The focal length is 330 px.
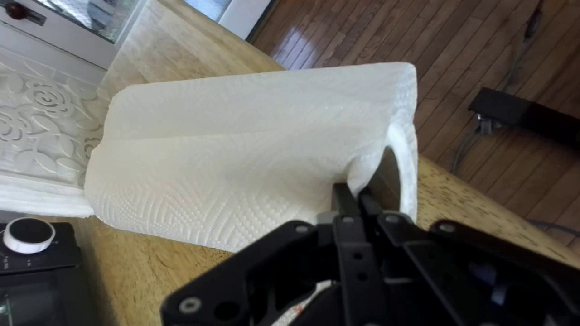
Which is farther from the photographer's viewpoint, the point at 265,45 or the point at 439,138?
the point at 265,45

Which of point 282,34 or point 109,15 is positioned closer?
point 109,15

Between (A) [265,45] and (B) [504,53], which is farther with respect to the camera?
(A) [265,45]

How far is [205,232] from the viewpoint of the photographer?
0.205 metres

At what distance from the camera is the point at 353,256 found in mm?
97

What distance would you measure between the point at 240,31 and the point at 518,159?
1571 mm

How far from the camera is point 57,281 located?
1.155ft

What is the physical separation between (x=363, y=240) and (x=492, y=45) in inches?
53.61

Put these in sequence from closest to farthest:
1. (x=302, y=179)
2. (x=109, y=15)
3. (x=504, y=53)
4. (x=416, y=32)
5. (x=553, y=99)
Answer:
(x=302, y=179) → (x=553, y=99) → (x=504, y=53) → (x=416, y=32) → (x=109, y=15)

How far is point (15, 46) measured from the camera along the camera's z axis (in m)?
1.334

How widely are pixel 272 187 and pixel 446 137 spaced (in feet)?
3.869

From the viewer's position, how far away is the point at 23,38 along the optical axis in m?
1.340

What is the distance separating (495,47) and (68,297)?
138.7 cm

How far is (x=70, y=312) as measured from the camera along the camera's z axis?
329mm

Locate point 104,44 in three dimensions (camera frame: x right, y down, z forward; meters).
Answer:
(-0.861, -0.556, 1.525)

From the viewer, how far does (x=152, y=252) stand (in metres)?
0.342

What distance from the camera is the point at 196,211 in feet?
0.679

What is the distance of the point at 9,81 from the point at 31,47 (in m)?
1.357

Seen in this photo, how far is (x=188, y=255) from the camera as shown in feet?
1.029

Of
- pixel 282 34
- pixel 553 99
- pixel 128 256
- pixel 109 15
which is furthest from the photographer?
pixel 282 34

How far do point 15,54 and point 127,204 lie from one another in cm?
25.7

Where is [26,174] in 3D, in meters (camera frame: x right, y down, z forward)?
(-0.245, 0.009, 0.307)

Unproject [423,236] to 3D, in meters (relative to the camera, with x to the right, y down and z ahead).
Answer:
(0.046, 0.025, 0.117)
